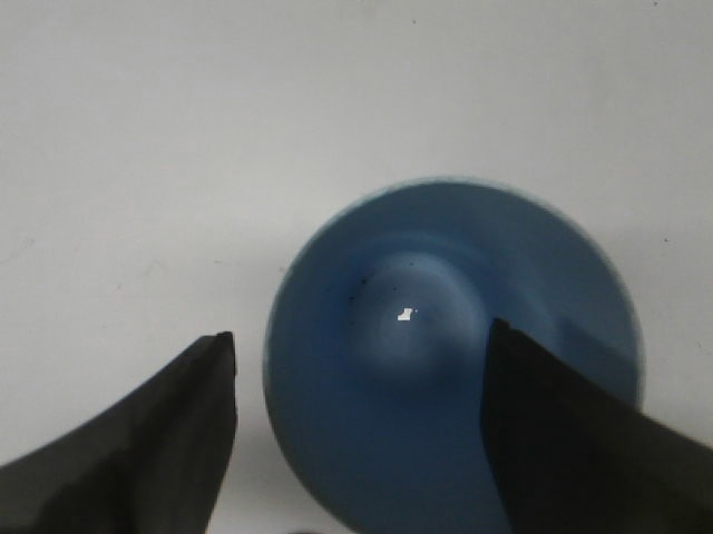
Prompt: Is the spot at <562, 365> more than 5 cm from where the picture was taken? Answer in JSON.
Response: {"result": true}

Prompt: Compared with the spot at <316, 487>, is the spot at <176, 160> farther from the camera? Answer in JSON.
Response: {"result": true}

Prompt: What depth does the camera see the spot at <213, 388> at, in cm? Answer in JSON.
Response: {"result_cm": 10.5}

